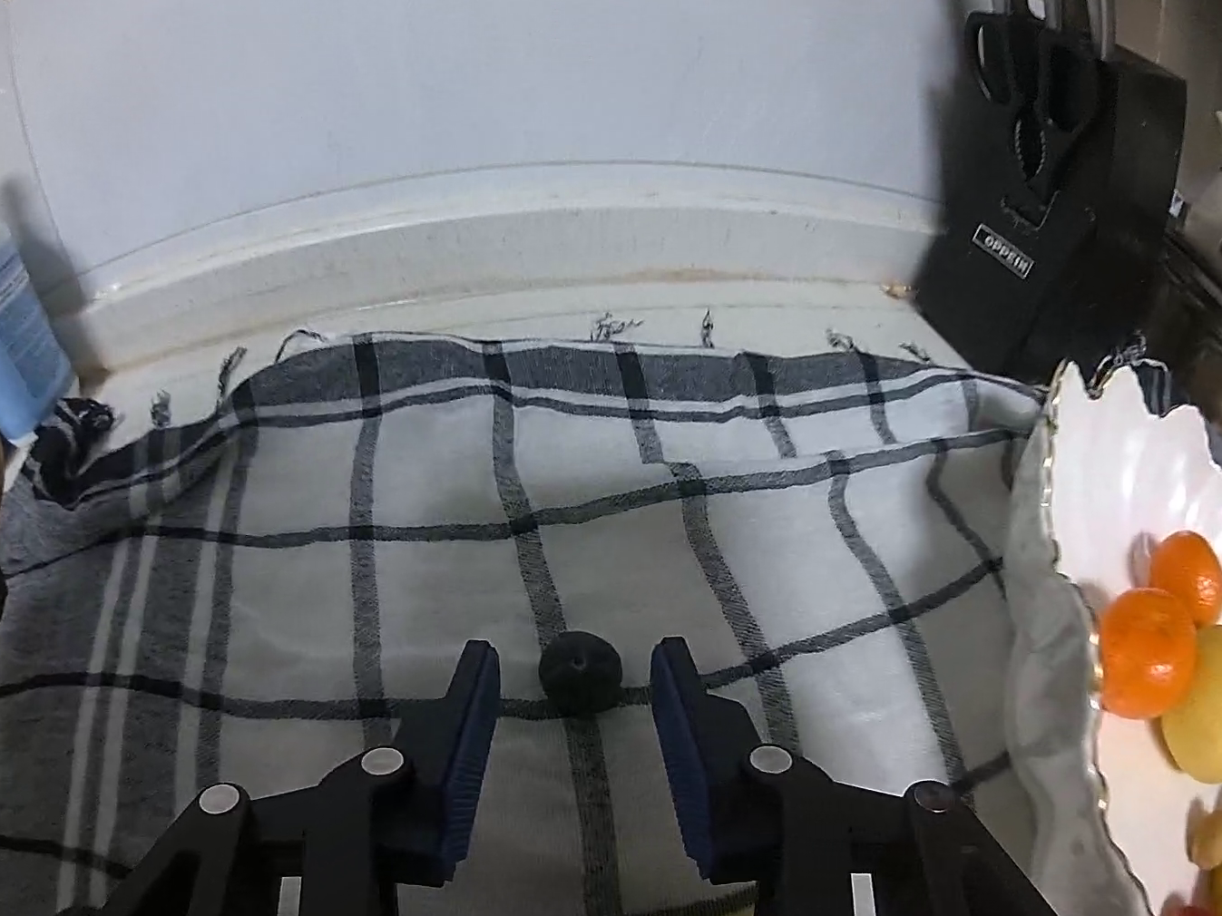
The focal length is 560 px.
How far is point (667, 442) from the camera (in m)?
0.198
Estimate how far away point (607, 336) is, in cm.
24.2
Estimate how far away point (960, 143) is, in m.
0.225
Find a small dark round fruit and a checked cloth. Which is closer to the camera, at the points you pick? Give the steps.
Small dark round fruit: at (577, 663), depth ≈ 13.6 cm
Checked cloth: at (239, 589), depth ≈ 15.7 cm
Comparison: 13.6 < 15.7
Closer to the camera: small dark round fruit
